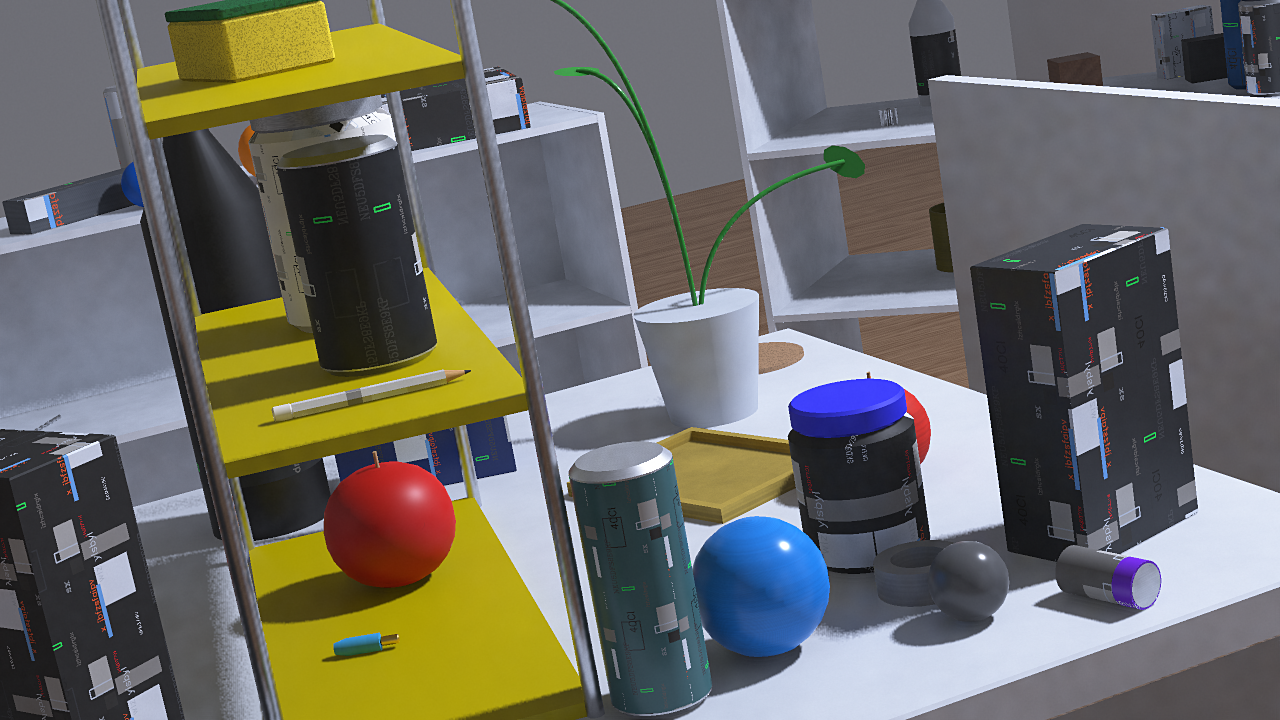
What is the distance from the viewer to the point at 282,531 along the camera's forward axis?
56.38 inches

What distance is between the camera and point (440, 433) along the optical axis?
4.831 ft

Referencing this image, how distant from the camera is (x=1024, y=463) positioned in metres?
1.134

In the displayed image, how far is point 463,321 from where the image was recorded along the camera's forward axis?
1189 mm

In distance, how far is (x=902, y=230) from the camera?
511.5 centimetres

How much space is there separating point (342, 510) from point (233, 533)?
0.257 metres

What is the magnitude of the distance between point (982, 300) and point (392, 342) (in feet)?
1.071

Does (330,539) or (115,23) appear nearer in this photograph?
(115,23)

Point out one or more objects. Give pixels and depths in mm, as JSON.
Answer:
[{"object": "sponge", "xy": [248, 39], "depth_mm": 1061}]

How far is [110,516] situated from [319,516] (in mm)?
567

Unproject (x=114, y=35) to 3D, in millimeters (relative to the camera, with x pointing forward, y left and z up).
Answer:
(916, 238, 147)

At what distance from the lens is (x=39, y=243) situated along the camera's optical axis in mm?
2264

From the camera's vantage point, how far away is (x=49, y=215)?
2.307 metres

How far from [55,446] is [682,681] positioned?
0.333 metres

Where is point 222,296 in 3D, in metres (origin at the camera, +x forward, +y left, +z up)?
(1.388, 0.287, 0.044)

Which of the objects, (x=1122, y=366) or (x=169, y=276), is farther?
(x=1122, y=366)

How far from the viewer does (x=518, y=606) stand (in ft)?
3.912

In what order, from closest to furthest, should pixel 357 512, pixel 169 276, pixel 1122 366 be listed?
pixel 169 276 → pixel 1122 366 → pixel 357 512
